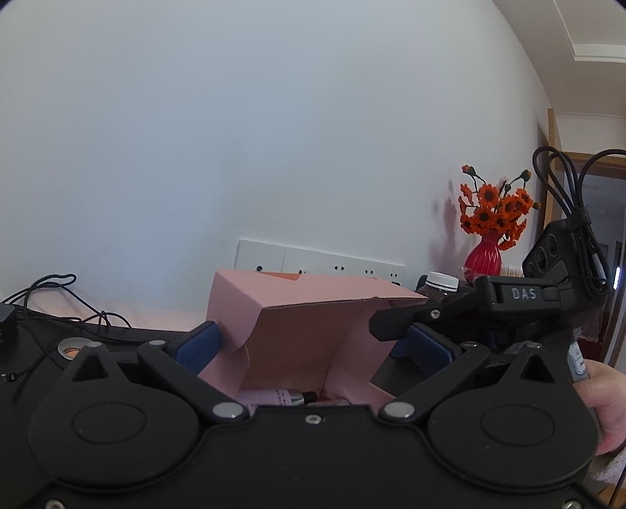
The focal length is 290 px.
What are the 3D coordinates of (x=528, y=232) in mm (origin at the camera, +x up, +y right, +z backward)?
(117, 1120, -1223)

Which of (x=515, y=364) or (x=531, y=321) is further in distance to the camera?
(x=531, y=321)

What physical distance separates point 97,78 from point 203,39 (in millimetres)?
184

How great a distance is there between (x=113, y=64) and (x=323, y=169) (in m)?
0.422

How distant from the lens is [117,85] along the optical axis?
309 mm

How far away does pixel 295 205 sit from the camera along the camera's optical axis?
20.25 inches

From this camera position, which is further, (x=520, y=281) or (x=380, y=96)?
(x=380, y=96)

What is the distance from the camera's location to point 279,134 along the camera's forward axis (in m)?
0.472

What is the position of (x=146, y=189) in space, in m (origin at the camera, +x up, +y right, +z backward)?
(0.097, -0.247, -0.374)

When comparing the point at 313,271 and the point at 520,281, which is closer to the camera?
the point at 520,281

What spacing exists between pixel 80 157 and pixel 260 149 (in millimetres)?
296

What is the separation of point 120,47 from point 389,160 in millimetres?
584

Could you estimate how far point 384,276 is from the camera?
2.164ft

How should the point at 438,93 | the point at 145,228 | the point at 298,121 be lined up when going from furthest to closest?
the point at 438,93
the point at 298,121
the point at 145,228

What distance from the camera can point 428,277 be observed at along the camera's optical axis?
550mm

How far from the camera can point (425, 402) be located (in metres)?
0.062

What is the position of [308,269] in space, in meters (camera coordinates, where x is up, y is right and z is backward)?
(-0.027, -0.010, -0.544)

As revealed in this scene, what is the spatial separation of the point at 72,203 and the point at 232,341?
0.373 meters

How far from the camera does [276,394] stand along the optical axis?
0.803 feet

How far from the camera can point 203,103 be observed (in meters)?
0.392

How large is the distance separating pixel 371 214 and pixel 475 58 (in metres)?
0.822

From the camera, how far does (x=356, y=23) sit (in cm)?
50.4

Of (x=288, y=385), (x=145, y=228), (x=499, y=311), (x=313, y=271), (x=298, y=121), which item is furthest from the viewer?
(x=313, y=271)
